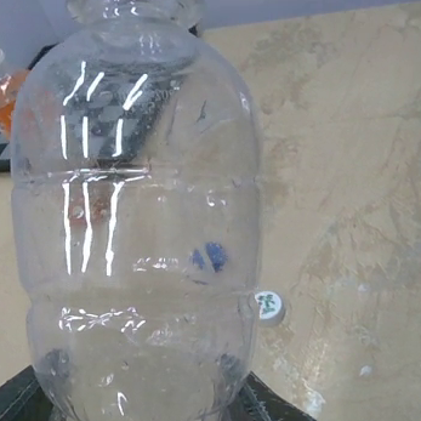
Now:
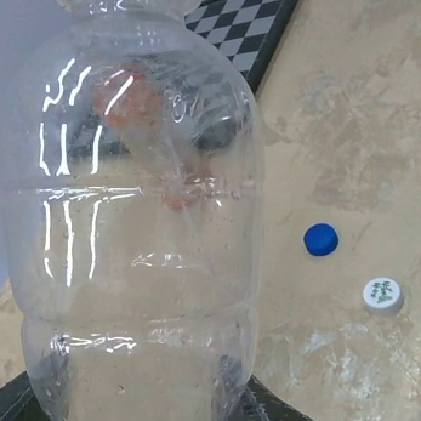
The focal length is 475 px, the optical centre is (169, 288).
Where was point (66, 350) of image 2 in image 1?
moved
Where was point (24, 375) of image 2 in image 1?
on the gripper
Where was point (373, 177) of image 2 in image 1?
[258, 201]
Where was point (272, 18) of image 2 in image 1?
hidden
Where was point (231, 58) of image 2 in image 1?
hidden
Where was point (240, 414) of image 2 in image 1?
on the gripper
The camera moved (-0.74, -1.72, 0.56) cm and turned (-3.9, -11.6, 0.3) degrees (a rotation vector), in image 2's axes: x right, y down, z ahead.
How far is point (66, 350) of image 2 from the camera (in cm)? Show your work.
Match in image 1: it moved, so can't triangulate
Estimated depth ≈ 9.1 cm
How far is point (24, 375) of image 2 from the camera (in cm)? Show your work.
Match in image 1: it moves with the camera, so can't triangulate
Estimated depth ≈ 12.1 cm
